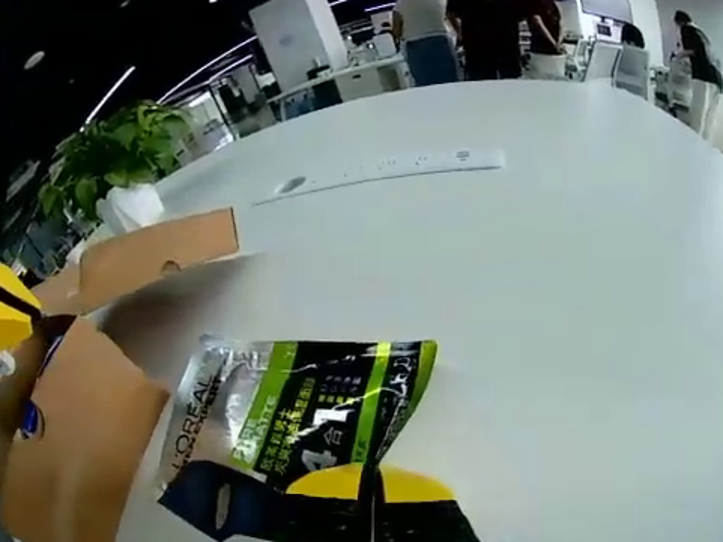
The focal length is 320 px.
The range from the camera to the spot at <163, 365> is 21.3 centimetres.
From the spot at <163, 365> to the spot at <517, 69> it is 261.9 centimetres.
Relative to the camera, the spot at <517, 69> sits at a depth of 181.3 centimetres.
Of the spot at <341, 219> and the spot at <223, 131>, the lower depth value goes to the spot at <341, 219>.
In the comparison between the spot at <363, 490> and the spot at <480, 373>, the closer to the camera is the spot at <363, 490>.
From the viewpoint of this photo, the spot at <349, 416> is 12.8 centimetres away.
